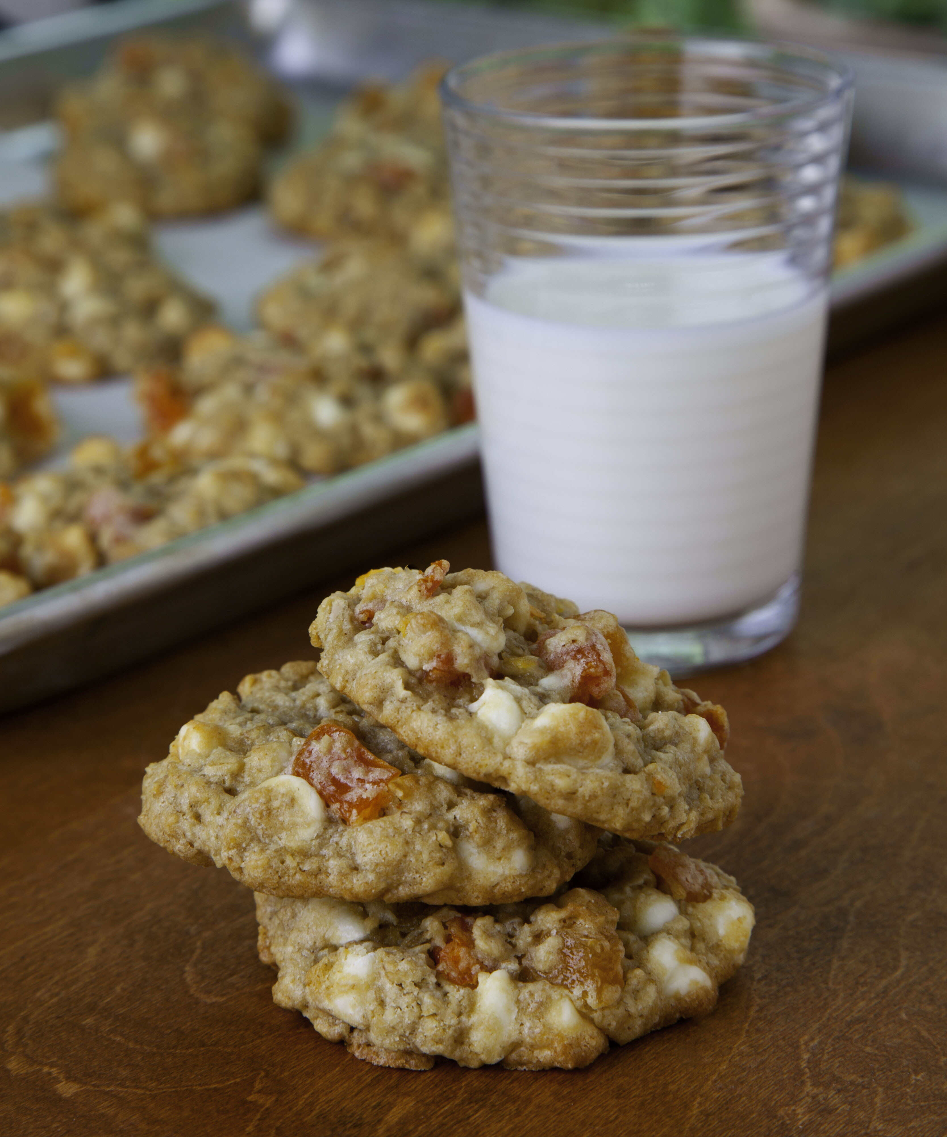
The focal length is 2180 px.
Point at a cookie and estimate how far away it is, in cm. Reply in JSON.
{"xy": [513, 964], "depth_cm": 31.6}
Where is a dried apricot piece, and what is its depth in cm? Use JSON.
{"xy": [582, 952], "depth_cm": 31.5}
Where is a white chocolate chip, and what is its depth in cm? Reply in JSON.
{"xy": [566, 737], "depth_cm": 30.4}
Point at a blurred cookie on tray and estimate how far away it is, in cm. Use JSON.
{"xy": [285, 404], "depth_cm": 52.6}
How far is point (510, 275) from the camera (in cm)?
40.8
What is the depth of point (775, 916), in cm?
35.0
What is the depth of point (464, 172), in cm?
40.3
